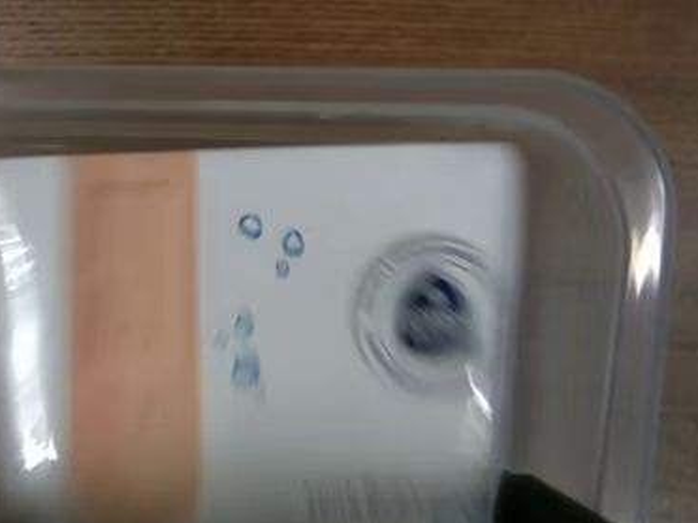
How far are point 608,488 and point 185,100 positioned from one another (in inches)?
6.93

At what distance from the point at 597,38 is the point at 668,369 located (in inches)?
3.94

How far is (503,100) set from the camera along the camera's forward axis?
18.4cm

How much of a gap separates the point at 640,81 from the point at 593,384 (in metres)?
0.089

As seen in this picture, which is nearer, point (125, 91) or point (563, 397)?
point (125, 91)

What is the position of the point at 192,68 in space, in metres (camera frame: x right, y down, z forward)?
(-0.045, -0.056, 0.172)

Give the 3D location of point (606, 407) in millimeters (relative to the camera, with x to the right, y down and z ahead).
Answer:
(77, 45, 199)

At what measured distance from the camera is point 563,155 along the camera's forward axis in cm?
18.7

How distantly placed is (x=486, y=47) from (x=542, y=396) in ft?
0.342

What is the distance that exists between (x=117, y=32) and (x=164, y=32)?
14mm

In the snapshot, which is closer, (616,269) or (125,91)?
(125,91)

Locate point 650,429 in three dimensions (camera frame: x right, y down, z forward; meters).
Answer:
(0.091, 0.052, 0.201)

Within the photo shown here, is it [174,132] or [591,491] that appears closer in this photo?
[174,132]

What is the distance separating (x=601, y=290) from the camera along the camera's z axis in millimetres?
194

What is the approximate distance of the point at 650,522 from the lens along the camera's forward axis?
20.5 centimetres

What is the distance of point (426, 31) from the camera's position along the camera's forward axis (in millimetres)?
179

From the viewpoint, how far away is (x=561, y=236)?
0.190 m

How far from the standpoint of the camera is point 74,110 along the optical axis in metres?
0.170

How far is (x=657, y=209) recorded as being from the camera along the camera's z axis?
19.3 cm

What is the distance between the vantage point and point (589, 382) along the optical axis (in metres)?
0.197

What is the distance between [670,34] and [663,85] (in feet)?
0.045
